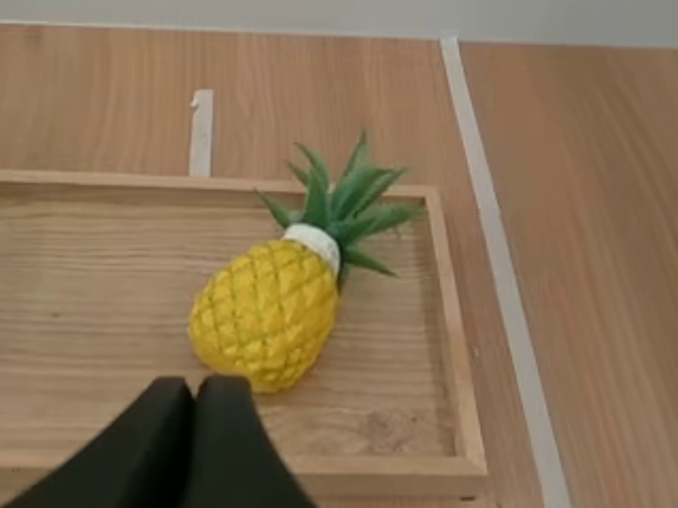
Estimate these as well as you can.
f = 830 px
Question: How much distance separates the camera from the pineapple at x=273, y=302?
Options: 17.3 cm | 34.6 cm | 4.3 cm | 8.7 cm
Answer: 34.6 cm

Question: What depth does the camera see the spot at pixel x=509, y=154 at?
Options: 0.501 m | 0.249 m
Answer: 0.501 m

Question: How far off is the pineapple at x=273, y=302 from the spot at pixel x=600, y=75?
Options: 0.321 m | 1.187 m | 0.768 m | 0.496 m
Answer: 0.321 m

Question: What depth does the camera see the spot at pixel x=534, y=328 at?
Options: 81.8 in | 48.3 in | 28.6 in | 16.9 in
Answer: 16.9 in

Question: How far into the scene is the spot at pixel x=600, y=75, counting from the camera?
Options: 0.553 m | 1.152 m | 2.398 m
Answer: 0.553 m

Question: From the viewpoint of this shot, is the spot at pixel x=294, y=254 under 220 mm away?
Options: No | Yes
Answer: No

